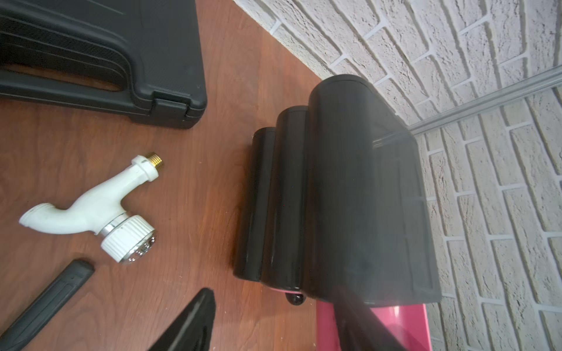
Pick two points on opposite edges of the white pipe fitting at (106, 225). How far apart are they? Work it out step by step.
Real size ≈ 6.8 cm
Edges: (89, 190), (125, 261)
Apparent size = √((125 − 89)² + (261 − 190)²) = 80 px
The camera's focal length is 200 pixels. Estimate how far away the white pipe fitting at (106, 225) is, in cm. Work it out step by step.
Depth = focal length × real size / apparent size = 200 × 6.8 / 80 = 17.0 cm
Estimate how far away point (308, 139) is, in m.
0.210
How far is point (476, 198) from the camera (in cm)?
55.7
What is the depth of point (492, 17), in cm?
40.5
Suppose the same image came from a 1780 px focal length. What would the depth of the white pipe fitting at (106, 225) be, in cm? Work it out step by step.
Depth = focal length × real size / apparent size = 1780 × 6.8 / 80 = 151.3 cm
